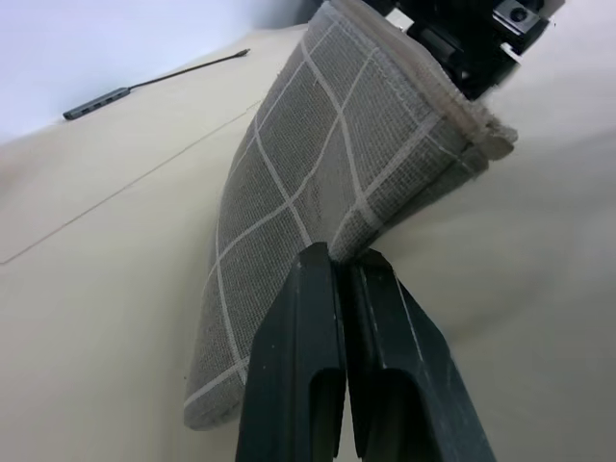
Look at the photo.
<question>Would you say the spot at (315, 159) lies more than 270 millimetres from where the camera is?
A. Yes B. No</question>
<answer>B</answer>
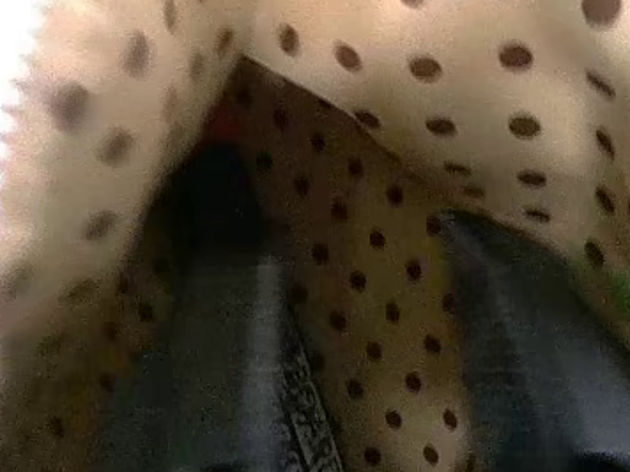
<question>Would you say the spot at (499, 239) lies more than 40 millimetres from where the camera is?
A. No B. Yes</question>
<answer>B</answer>
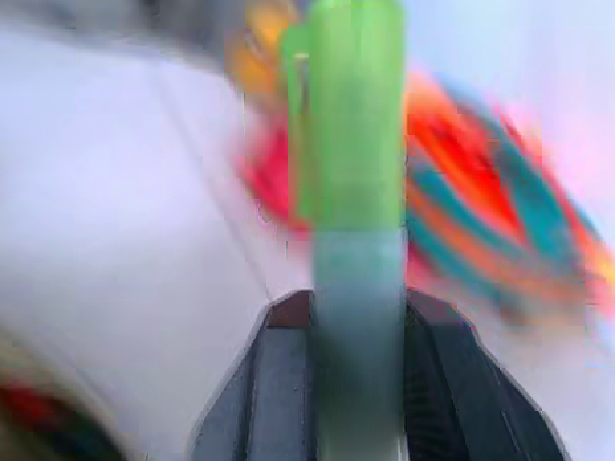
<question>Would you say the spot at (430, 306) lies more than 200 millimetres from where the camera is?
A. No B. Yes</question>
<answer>A</answer>
